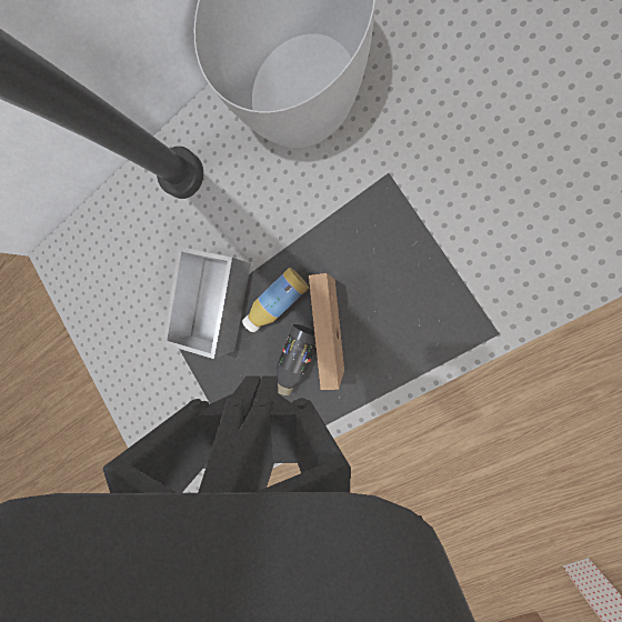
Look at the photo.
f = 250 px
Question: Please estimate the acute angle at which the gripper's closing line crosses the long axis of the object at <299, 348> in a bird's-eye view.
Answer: roughly 67 degrees

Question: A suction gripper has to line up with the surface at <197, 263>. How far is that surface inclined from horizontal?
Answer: roughly 89 degrees

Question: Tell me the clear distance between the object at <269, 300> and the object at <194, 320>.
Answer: roughly 1.8 centimetres

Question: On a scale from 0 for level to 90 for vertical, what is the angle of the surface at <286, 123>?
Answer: roughly 85 degrees

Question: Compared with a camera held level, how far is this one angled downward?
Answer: roughly 77 degrees

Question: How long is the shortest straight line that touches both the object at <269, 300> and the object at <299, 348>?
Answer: roughly 2.8 centimetres

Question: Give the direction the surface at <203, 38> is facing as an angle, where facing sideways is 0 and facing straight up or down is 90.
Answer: roughly 3 degrees

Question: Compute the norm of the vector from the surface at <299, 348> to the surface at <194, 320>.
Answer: roughly 22.8 centimetres

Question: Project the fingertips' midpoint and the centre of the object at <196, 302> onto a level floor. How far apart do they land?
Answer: roughly 23.0 centimetres

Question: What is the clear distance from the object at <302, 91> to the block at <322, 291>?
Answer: roughly 20.7 centimetres

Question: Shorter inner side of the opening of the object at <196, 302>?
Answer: roughly 8.7 centimetres

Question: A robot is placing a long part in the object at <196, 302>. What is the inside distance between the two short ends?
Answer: roughly 15.4 centimetres

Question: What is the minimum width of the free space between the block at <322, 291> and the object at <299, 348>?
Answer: roughly 0.6 centimetres

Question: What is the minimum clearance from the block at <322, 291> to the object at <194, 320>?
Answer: roughly 13.5 centimetres

